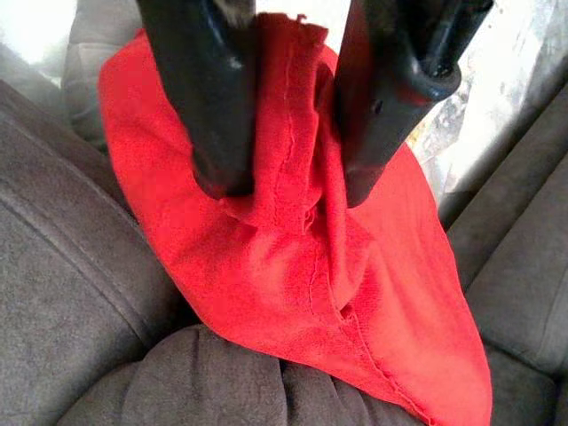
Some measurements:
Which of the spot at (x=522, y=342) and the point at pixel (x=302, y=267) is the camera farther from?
In this photo, of the spot at (x=522, y=342) and the point at pixel (x=302, y=267), the more distant one is the spot at (x=522, y=342).

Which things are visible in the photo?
The photo shows a black gripper, a piece of red fabric with visible seams, and grey cushioned upholstery.

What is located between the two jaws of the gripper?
A fold of red fabric.

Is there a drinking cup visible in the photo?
No, there is no drinking cup in view.

